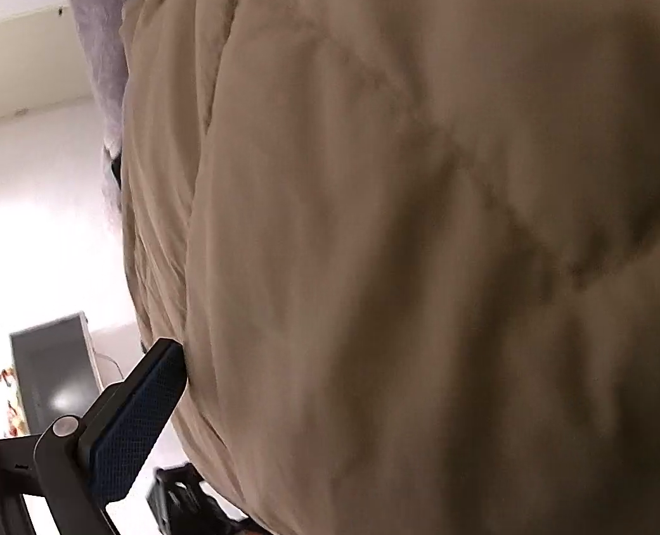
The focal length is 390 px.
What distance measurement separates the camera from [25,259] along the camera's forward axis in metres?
1.433

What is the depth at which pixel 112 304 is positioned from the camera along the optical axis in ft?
5.088

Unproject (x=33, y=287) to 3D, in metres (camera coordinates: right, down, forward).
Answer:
(-1.358, 0.130, 1.413)

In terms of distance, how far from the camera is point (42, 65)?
1.486 metres

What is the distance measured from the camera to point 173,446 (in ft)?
4.571

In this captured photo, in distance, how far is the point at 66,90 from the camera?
173.1cm

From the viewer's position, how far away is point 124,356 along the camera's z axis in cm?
149.4

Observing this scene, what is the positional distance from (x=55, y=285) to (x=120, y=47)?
134.7cm

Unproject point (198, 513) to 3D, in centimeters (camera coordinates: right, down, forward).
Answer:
(-11.7, 21.8, 28.0)

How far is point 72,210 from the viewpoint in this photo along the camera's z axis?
1.617 metres

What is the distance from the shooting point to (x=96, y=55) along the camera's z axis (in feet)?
1.877

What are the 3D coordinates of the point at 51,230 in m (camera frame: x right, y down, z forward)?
(-1.354, -0.141, 1.540)

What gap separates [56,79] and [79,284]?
1.195m

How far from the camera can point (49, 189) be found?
159.8 cm
